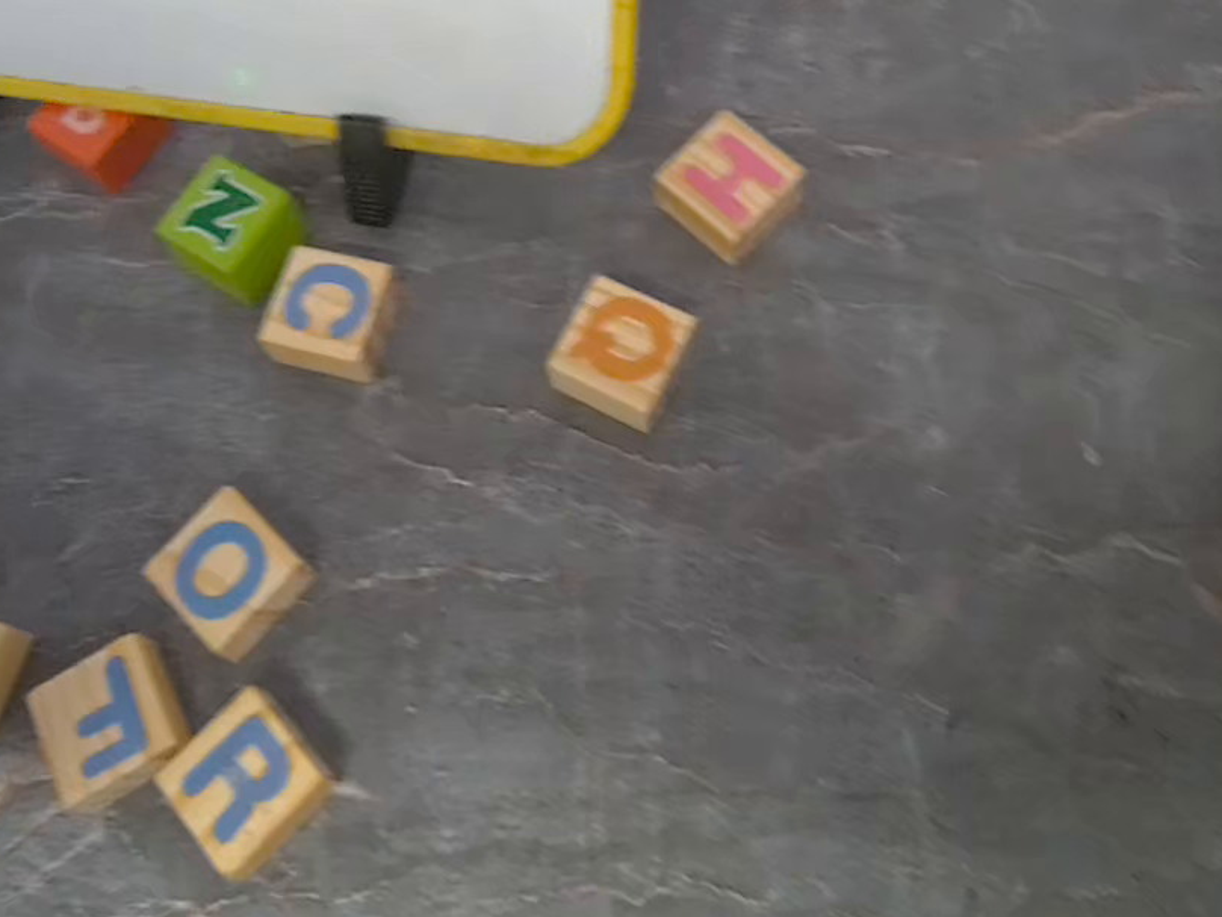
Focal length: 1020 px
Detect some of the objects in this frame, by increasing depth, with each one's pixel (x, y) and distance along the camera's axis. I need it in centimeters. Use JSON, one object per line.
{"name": "wooden letter block", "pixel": [247, 781], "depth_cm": 24.0}
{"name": "wooden letter block", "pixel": [106, 724], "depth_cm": 24.8}
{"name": "wooden letter block", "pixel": [227, 572], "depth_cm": 25.9}
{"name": "wooden letter block", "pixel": [622, 350], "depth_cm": 26.9}
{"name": "wooden letter block", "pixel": [328, 312], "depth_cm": 28.1}
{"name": "wooden letter block", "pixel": [728, 186], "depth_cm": 28.3}
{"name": "green letter block", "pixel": [230, 226], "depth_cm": 28.8}
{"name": "wooden letter block", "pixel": [109, 147], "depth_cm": 31.1}

